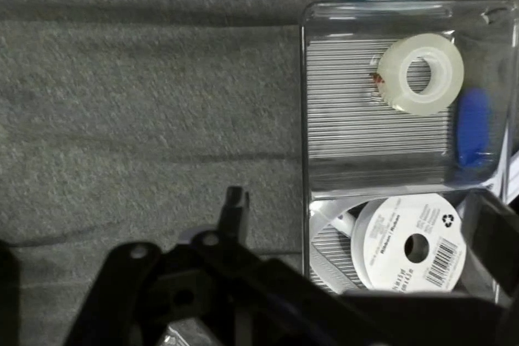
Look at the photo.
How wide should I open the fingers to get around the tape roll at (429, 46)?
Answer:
Roughly 6.1cm
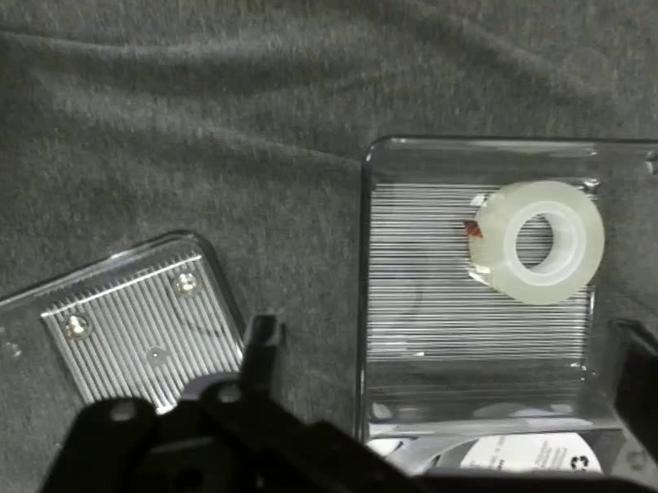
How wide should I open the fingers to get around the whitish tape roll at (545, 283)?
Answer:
Roughly 5.8cm
